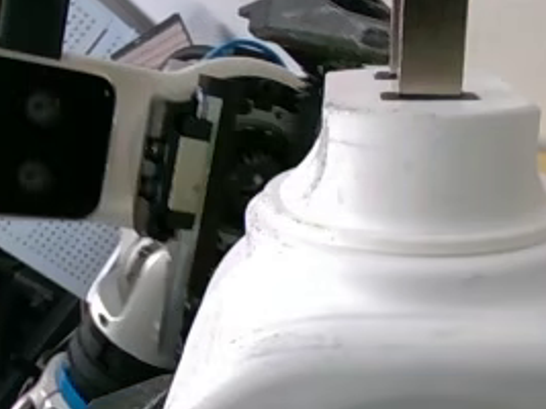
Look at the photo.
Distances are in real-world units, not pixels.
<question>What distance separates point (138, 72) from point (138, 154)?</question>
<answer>21mm.</answer>
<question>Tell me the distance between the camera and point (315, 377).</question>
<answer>71mm.</answer>
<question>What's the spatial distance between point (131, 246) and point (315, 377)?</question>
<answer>260mm.</answer>
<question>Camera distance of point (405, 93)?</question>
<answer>83mm.</answer>
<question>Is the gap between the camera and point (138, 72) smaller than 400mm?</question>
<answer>Yes.</answer>
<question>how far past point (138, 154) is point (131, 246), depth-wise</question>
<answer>105mm.</answer>
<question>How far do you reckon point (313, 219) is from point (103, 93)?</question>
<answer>145mm.</answer>
